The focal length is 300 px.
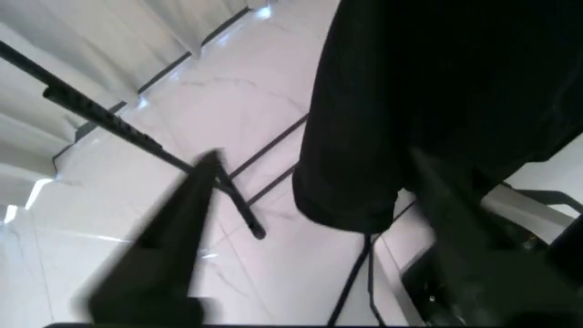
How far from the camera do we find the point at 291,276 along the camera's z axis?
99.0 centimetres

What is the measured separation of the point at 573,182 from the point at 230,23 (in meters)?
1.50

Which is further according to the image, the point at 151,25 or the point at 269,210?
the point at 151,25

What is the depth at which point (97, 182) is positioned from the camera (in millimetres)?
1358

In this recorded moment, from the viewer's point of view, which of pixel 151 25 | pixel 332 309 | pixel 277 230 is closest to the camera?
pixel 332 309

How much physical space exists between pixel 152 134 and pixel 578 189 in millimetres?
1599

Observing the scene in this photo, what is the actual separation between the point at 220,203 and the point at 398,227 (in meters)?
0.68

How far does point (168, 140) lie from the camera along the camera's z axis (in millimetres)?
1336

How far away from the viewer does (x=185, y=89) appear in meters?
1.42

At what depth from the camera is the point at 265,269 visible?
40.10 inches

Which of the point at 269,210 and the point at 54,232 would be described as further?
the point at 54,232

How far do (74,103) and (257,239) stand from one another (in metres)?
0.71

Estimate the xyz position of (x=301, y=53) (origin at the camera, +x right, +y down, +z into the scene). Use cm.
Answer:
(5.2, -50.0, 131.1)

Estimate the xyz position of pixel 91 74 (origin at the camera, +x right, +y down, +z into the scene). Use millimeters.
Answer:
(-855, -395, 1261)

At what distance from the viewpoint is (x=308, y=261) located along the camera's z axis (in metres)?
0.99

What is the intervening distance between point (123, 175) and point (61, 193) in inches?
13.70

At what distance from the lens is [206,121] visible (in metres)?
1.32

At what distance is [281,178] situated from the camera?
3.678ft

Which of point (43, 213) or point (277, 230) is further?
point (43, 213)

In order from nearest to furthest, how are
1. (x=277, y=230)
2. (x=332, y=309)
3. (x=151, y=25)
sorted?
(x=332, y=309) < (x=277, y=230) < (x=151, y=25)

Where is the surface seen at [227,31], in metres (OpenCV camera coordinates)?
(-0.311, -0.671, 1.466)

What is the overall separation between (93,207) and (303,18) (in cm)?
129.4

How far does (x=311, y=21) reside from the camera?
53.63 inches
